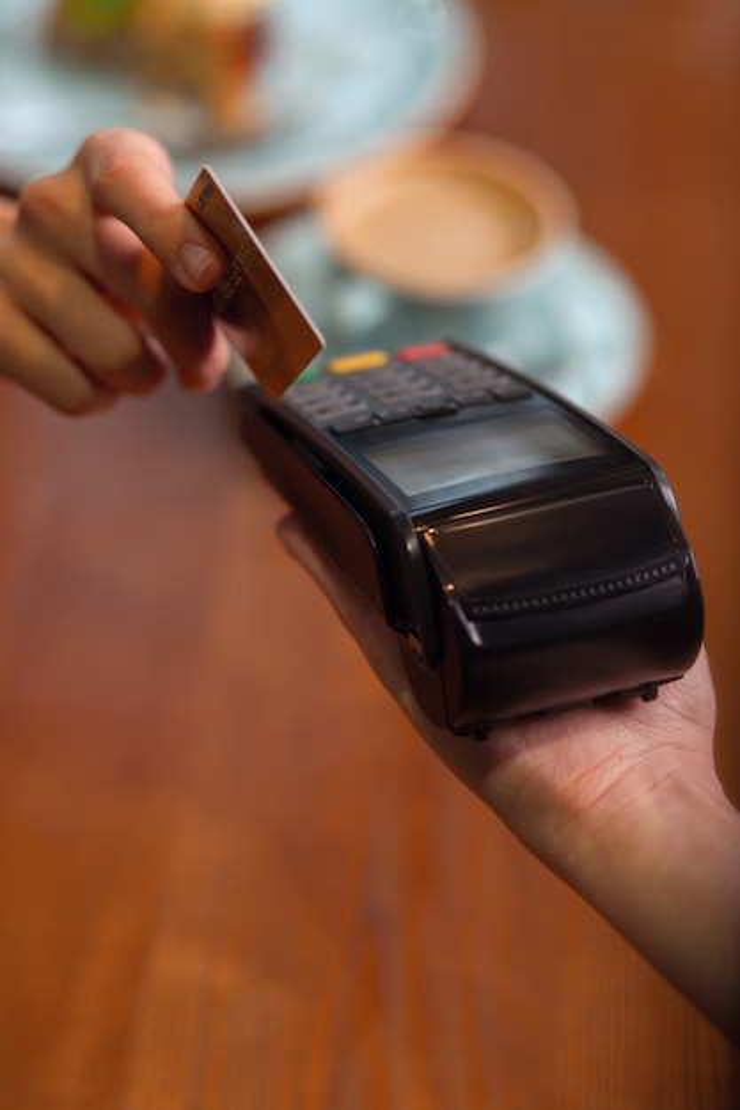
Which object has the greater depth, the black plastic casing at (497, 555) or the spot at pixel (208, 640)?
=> spot at pixel (208, 640)
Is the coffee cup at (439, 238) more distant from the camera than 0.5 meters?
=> yes
